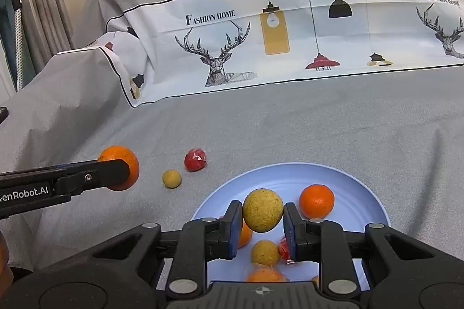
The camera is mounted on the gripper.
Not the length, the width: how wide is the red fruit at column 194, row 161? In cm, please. 3.2
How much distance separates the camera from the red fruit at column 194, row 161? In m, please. 0.370
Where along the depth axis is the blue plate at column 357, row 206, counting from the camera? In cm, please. 26.8
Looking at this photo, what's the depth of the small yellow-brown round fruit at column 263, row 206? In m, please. 0.138
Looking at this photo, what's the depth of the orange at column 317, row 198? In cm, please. 26.5
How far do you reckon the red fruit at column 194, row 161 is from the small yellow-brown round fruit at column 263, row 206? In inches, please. 9.9
